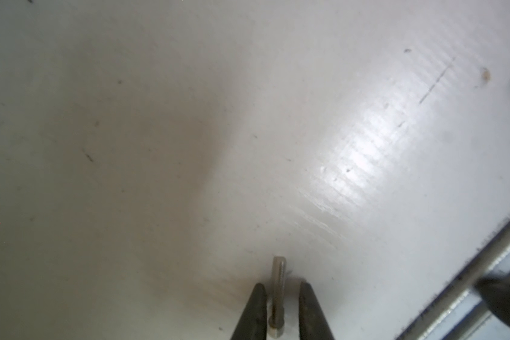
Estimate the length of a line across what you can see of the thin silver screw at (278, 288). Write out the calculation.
Physical span ~ 3.6 cm
Opposite edges: (275, 338), (280, 256)
Apparent span = sqrt((280 - 275)**2 + (338 - 256)**2) = 82 px
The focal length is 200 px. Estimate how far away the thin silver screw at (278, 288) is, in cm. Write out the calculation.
Depth = focal length * physical span / apparent span = 200 * 3.6 / 82 = 8.8 cm
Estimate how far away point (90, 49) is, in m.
0.07
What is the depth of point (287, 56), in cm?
7.3
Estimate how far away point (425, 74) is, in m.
0.07
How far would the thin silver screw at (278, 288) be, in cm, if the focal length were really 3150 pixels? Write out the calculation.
Depth = focal length * physical span / apparent span = 3150 * 3.6 / 82 = 138.3 cm
